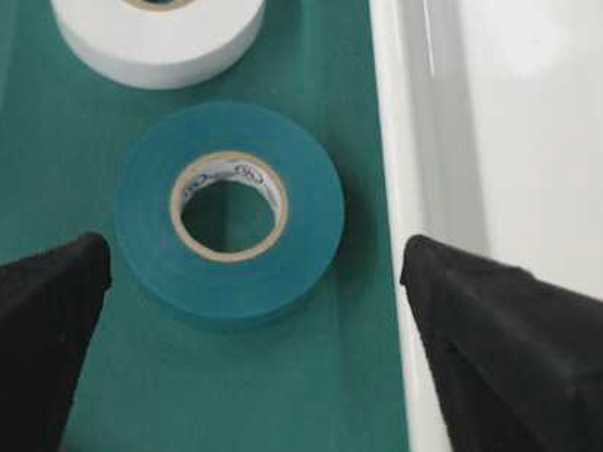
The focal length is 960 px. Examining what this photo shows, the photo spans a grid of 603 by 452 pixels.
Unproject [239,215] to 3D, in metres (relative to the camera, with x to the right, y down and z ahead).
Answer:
(-0.021, -0.003, 0.318)

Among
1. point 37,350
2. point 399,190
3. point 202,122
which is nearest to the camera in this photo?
point 37,350

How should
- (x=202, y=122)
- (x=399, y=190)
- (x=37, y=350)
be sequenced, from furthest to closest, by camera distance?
(x=202, y=122)
(x=399, y=190)
(x=37, y=350)

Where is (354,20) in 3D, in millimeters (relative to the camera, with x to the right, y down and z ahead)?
(19, -74, 348)

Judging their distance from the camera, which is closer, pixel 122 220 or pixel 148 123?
pixel 122 220

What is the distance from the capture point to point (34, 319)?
0.398ft

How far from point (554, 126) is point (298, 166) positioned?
0.318 ft

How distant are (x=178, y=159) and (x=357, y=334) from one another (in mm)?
80

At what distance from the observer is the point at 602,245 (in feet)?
1.071

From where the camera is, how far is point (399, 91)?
0.290 metres

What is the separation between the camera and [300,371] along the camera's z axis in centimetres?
30.2

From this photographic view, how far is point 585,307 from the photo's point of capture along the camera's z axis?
0.371 ft

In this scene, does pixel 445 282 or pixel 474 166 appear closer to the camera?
pixel 445 282

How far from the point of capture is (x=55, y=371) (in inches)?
5.27

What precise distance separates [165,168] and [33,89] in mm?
62

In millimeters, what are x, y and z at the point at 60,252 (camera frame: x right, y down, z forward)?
(-35, 4, 138)

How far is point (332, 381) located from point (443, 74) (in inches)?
4.64

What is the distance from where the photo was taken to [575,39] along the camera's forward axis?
354mm

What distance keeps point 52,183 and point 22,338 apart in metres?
0.206

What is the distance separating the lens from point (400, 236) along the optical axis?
0.911ft

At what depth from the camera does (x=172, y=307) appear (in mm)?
288

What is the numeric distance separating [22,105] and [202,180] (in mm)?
68

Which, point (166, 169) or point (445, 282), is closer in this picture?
point (445, 282)
